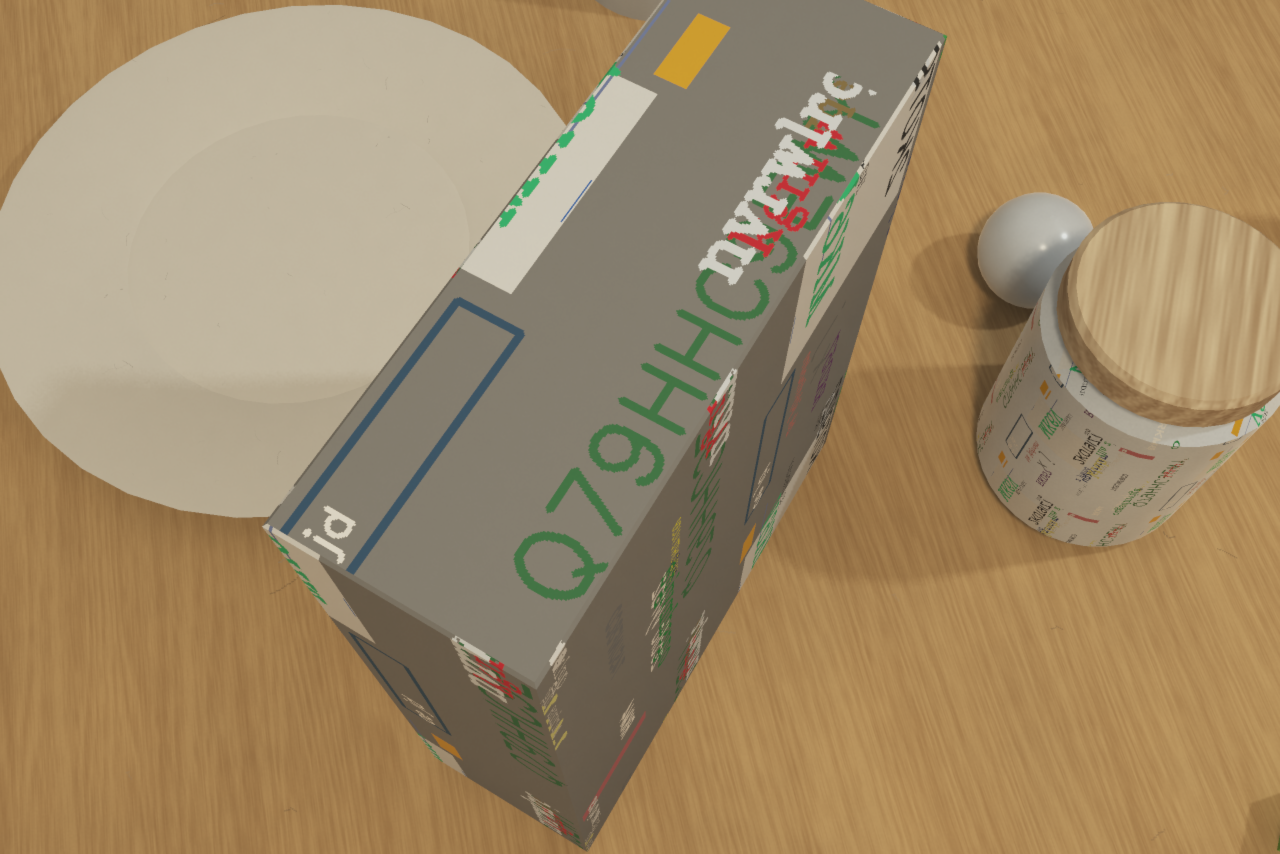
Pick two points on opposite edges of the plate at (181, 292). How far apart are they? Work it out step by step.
Physical size ≈ 22.4 cm
Edges: (61, 451), (394, 12)
Apparent size = √((394 − 61)² + (451 − 12)²) = 551 px
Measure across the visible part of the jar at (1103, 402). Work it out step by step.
Physical size ≈ 12.3 cm
Edges: (1005, 505), (1264, 236)
Apparent size = √((1264 − 1005)² + (505 − 236)²) = 373 px
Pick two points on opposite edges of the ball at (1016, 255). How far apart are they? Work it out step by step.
Physical size ≈ 4.0 cm
Edges: (992, 289), (1060, 196)
Apparent size = √((1060 − 992)² + (289 − 196)²) = 115 px
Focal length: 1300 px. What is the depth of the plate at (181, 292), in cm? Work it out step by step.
Depth = focal length × physical size / apparent size = 1300 × 22.4 / 551 = 52.8 cm
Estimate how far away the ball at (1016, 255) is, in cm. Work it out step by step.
Depth = focal length × physical size / apparent size = 1300 × 4.0 / 115 = 45.2 cm
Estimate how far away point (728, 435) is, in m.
0.274
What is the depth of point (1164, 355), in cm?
36.5
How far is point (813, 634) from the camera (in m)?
0.444
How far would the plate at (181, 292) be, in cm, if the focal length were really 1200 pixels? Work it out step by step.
Depth = focal length × physical size / apparent size = 1200 × 22.4 / 551 = 48.8 cm
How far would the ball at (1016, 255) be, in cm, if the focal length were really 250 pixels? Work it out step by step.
Depth = focal length × physical size / apparent size = 250 × 4.0 / 115 = 8.7 cm
